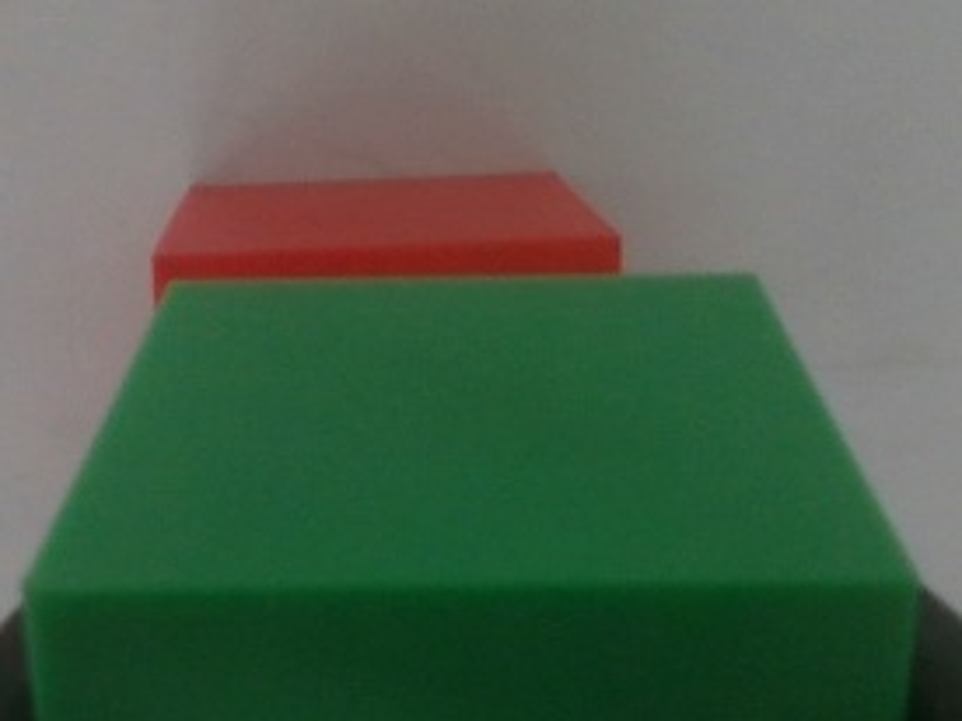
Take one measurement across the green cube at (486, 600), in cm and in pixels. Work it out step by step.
Actual size ≈ 5.5 cm
Opposite edges: (26, 600), (914, 600)
Apparent size = 914 - 26 = 888 px
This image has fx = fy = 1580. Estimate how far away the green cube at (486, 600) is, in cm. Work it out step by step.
Distance = focal length * actual size / apparent size = 1580 * 5.5 / 888 = 9.8 cm
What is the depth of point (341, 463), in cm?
11.1
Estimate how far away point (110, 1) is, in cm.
19.8
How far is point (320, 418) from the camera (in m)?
0.118
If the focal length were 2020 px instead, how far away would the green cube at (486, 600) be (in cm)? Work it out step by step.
Distance = focal length * actual size / apparent size = 2020 * 5.5 / 888 = 12.5 cm
